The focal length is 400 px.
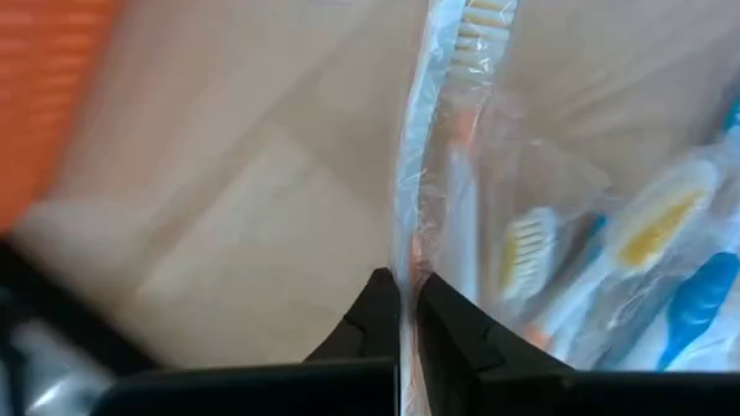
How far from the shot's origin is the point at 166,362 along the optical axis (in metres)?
0.186

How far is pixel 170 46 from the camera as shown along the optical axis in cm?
13.2

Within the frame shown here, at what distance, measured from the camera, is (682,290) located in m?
0.120

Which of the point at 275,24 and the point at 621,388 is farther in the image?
the point at 275,24

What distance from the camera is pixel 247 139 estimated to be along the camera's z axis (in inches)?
5.49

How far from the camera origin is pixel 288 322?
167 millimetres

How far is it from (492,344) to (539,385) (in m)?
0.026

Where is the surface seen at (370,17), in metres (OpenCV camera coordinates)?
(0.000, -0.056, 0.119)

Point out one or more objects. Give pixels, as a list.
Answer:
- clear crinkly toothbrush wrapper [428,173]

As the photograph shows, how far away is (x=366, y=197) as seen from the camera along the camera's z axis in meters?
0.141

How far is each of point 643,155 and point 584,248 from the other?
0.107ft

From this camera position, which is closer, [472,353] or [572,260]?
[472,353]

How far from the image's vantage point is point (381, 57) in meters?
0.123

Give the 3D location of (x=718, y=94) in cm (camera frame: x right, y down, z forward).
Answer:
(9.8, -3.2, 11.2)

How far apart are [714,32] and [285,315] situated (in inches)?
6.58

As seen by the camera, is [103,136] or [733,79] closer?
[733,79]

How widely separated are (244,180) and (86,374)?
0.361 ft

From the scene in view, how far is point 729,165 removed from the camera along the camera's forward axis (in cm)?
11.2
